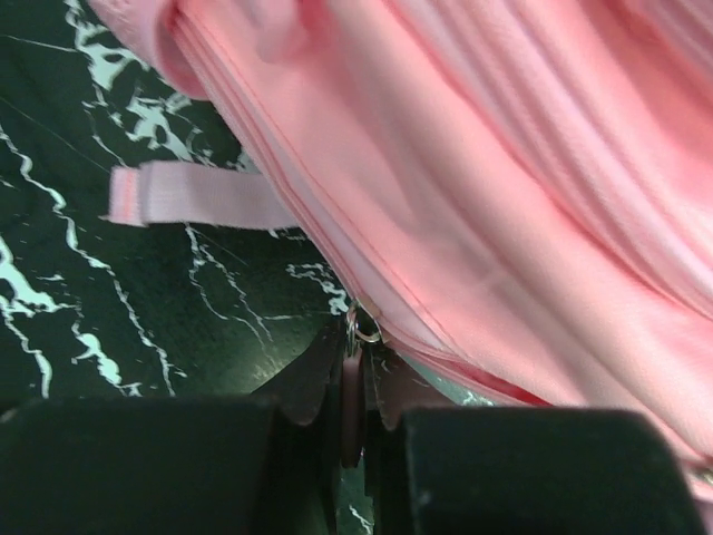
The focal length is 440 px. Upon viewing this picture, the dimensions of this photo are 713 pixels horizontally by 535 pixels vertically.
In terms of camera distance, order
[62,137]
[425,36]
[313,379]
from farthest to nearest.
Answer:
1. [62,137]
2. [425,36]
3. [313,379]

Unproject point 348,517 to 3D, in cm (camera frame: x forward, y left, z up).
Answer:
(20.8, 0.5, -11.9)

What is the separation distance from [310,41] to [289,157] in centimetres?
3.2

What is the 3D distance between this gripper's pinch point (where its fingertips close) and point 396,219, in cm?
4.3

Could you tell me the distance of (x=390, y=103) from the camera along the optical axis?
11.6 centimetres

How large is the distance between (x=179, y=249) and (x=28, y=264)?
74 mm

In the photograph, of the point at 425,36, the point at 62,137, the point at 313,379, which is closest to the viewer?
the point at 313,379

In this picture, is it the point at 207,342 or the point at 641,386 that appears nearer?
the point at 641,386

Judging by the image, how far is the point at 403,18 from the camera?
11.3cm

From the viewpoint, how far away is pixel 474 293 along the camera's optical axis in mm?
132

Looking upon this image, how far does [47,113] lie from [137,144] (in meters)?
0.046

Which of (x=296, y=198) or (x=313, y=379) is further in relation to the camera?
(x=296, y=198)

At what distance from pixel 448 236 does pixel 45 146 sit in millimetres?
200

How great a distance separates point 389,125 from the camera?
0.390ft

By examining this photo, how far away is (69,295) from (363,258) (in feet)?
0.532

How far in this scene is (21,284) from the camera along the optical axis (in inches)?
8.15

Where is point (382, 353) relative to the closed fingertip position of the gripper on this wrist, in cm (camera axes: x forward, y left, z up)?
(-3.6, -0.8, -0.2)

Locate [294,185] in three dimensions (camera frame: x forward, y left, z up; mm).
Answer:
(126, 18, 25)

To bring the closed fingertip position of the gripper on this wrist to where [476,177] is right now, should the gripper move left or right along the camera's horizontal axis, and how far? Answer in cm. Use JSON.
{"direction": "right", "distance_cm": 3.4}

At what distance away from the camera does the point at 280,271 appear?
0.207 meters

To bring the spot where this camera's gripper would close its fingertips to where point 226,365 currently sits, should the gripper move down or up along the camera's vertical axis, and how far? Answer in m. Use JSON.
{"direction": "down", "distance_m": 0.025}

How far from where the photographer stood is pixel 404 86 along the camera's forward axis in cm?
11.3

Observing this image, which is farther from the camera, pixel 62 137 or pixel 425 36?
pixel 62 137

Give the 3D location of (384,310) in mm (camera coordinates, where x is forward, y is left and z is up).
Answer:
(131, -8, -12)

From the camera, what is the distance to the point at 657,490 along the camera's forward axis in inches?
1.18

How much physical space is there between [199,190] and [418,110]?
0.128 meters

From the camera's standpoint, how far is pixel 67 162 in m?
0.206
